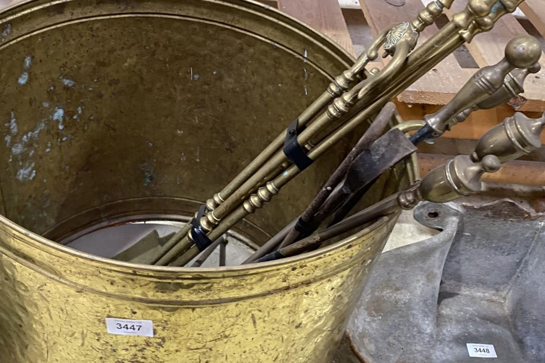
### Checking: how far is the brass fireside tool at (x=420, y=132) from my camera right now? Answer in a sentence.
In camera coordinates, the brass fireside tool at (x=420, y=132) has a depth of 0.90 metres.

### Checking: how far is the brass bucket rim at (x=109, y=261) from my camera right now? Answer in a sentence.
In camera coordinates, the brass bucket rim at (x=109, y=261) has a depth of 0.83 metres.

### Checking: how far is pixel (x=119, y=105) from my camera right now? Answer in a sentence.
In camera coordinates, pixel (x=119, y=105) has a depth of 1.35 metres.

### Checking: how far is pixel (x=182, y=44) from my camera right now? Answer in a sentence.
In camera coordinates, pixel (x=182, y=44) has a depth of 1.28 metres.

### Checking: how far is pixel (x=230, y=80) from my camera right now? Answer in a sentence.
In camera coordinates, pixel (x=230, y=80) has a depth of 1.30 metres.

